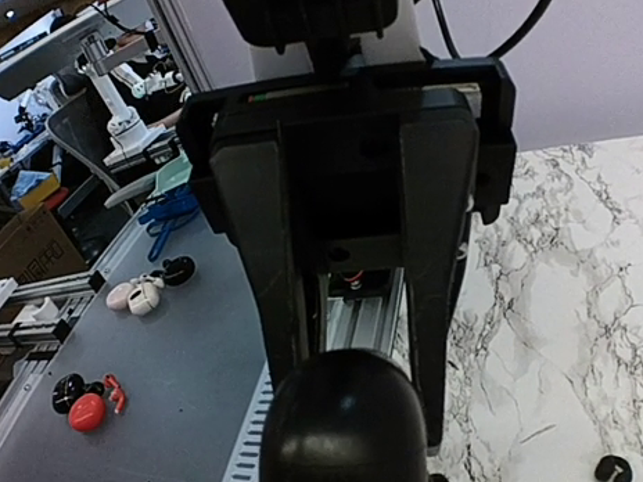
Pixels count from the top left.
Camera-to-point column 503, row 471 range? Around 28.3 cm
For my depth test, please say which of point column 545, row 208 and point column 424, row 259 is the farther object. Point column 545, row 208
Determine the distance from point column 255, row 89 to point column 143, row 22. Around 79.0 cm
Give me the range from the camera to point column 255, row 89. Around 13.7 cm
camera to point column 11, row 78 longer than camera to point column 17, row 240? No
Looking at this photo, what's the depth of point column 143, row 22? Around 77.3 cm
